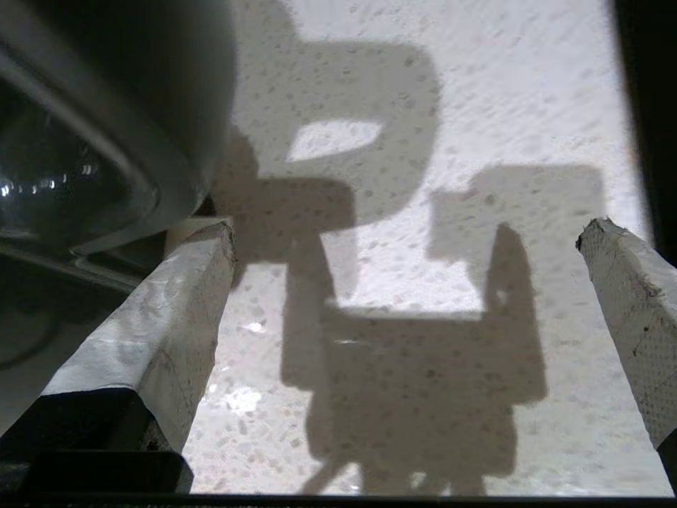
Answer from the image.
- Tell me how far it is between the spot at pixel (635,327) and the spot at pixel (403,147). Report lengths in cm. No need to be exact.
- I'd say 11 centimeters.
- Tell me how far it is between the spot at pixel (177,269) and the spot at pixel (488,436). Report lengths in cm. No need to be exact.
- I'd say 11 centimeters.
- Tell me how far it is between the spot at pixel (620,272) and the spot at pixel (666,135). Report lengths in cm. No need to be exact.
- I'd say 9 centimeters.
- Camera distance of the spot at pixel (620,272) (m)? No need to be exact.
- 0.10 meters.
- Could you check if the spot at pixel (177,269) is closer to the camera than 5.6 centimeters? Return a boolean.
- False
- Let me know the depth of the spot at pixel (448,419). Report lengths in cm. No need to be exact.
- Close to 15 centimeters.
